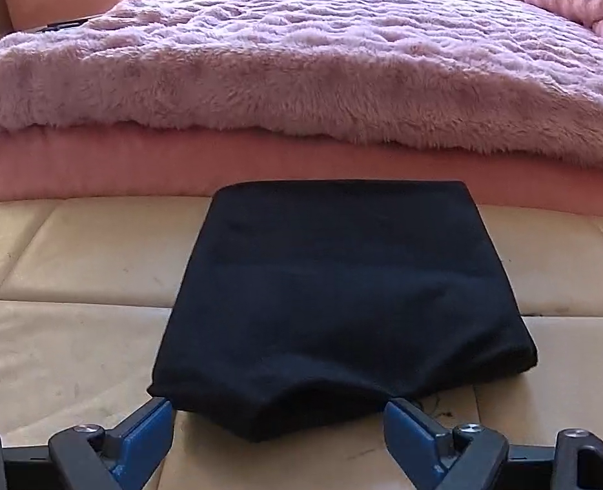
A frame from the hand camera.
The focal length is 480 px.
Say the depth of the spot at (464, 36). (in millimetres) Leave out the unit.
772
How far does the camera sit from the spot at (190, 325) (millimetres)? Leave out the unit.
299
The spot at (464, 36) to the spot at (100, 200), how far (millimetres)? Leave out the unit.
668
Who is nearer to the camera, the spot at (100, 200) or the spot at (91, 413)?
spot at (91, 413)
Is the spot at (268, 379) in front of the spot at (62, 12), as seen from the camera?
yes
